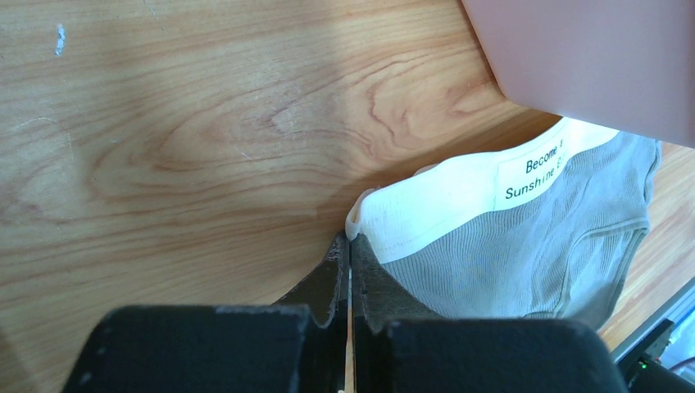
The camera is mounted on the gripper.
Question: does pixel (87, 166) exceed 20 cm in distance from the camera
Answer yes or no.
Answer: No.

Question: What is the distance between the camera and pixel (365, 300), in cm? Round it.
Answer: 8 cm.

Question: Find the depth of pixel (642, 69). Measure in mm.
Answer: 99 mm.

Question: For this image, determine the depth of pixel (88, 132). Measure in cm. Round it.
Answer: 10 cm.

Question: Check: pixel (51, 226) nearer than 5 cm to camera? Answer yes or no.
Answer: No.

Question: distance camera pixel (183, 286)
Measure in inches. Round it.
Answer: 5 in.

